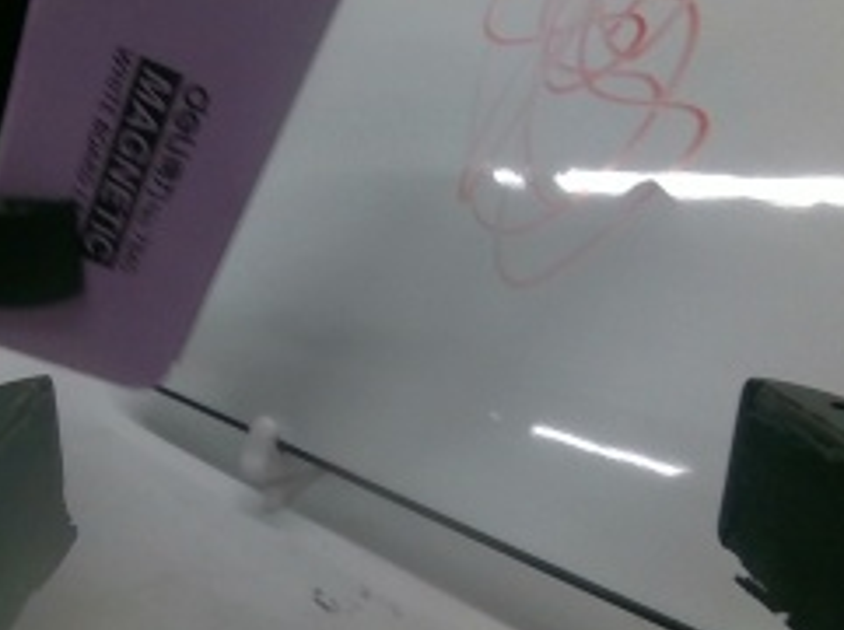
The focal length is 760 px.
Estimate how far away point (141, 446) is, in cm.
34.3
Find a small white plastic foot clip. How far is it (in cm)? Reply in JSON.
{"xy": [274, 474], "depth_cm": 27.7}
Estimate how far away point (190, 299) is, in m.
0.171
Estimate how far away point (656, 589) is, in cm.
18.2
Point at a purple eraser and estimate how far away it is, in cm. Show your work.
Location: (176, 29)
Opposite edges: (7, 109), (258, 171)
Size in pixels = √((258 - 7)² + (171 - 109)²) = 259 px
True size ≈ 5.1 cm
Distance = focal length · true size / size in pixels = 760 · 5.1 / 259 = 15.0 cm
